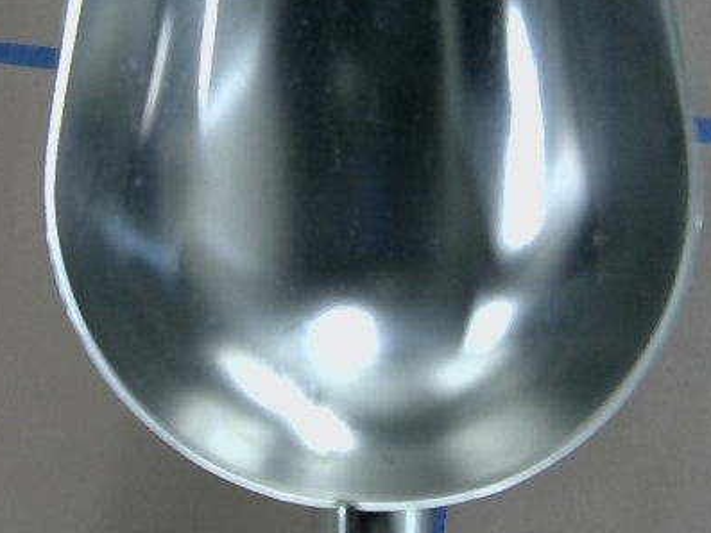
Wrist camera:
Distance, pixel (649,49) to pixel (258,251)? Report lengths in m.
Approximately 0.068 m.
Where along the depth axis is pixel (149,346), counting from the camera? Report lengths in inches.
It's about 4.8 in away.
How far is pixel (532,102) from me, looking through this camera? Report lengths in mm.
Its depth is about 142 mm.
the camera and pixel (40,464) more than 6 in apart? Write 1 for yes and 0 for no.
1
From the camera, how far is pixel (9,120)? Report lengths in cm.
The depth is 35.0 cm.
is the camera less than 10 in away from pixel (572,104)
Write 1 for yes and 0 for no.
1
